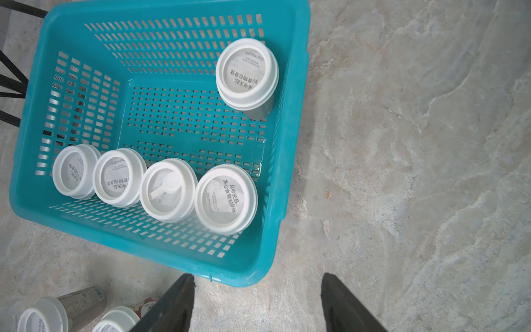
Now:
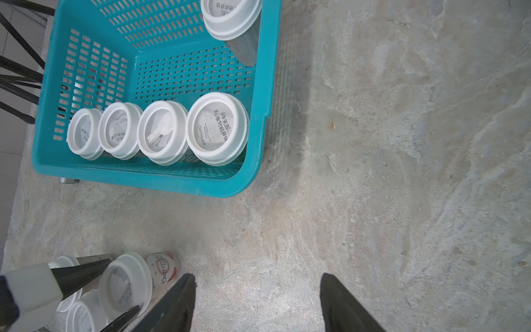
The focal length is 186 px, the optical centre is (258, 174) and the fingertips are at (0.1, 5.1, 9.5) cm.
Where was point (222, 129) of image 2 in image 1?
[231, 202]
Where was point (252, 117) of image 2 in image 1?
[268, 215]
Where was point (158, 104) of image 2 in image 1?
[164, 164]
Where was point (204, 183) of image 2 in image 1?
[217, 270]
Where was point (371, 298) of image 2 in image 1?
out of view
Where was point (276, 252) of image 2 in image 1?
[269, 303]
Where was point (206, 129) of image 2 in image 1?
[214, 198]
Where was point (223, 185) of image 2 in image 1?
[236, 276]
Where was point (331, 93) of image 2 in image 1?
[329, 163]
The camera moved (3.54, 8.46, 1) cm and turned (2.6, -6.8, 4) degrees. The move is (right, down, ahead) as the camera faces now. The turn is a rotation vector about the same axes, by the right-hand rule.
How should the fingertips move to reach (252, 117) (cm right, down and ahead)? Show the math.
Match in image 1: (268, 215)
Lens distortion: small
With the camera's turn undone = (268, 215) rotated by (-2.6, 6.8, -4) degrees = (294, 223)
Shift in y = 223 − 117 = 106 px
Pixels from centre = 223 − 174 = 49 px
Depth = (focal length × move down − pixels from centre × move ahead) ÷ shift = (186 × 8.46 − 49 × 1) ÷ 106 = (1573.56 − 49) ÷ 106 = 1524.56 ÷ 106 = 14.4 cm
Right of the camera ≈ -0.5 cm
Down from the camera ≈ -4.1 cm
From the fingertips = (right, down, depth) − fingertips = (-0.5, -4.1, 14.4) − (0.1, 5.1, 9.5) = (-0.6, -9.2, 4.9) cm
Would closing now pinch that exact spot? no
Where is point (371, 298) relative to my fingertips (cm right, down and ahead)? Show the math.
Match in image 1: out of view, so can't triangulate
Depth by eye ≈ 19.8 cm
Right of the camera ≈ 12.1 cm
Down from the camera ≈ 12.4 cm
From the fingertips = (right, down, depth) − fingertips = (12.1, 12.4, 19.8) − (0.1, 5.1, 9.5) = (12.0, 7.3, 10.3) cm
Would closing now pinch that exact spot? no
